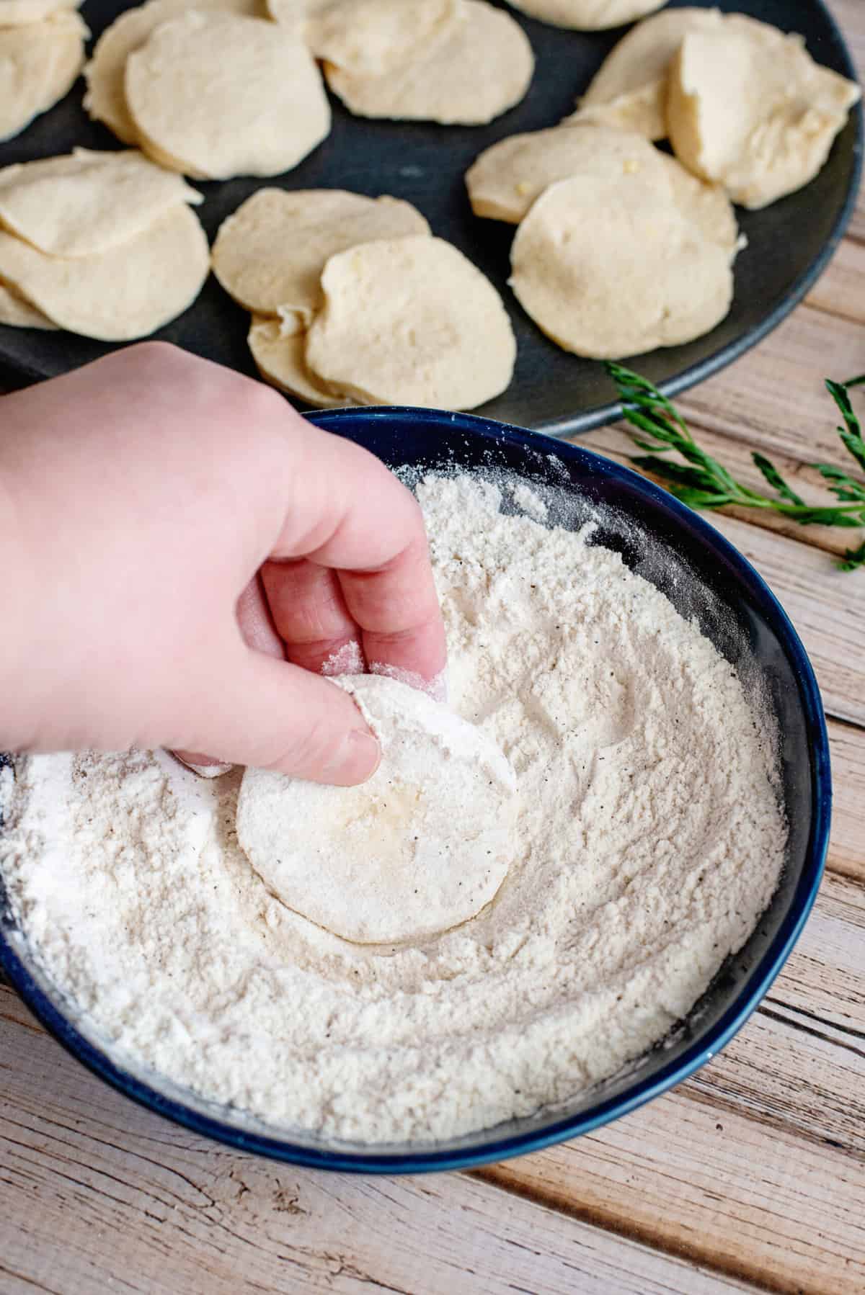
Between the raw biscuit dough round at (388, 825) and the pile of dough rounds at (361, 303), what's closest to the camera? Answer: raw biscuit dough round
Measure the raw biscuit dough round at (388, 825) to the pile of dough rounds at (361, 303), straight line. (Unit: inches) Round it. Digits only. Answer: 7
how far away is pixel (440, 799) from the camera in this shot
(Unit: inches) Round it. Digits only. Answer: 17
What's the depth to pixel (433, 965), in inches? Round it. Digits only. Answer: 16
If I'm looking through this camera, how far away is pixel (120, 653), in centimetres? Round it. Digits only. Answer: 33
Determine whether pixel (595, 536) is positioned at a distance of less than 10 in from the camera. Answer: Nope.
